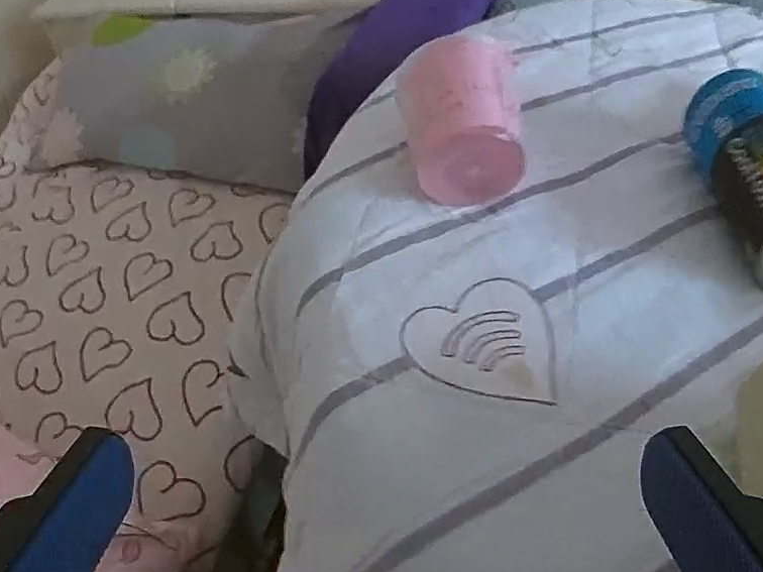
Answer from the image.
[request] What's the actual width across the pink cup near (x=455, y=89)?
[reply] 5.6 cm
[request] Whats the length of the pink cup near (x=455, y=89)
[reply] 8.8 cm
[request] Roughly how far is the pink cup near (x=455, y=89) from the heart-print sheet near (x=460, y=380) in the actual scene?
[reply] 14.1 cm
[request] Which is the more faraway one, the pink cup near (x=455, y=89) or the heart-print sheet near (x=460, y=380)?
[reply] The pink cup
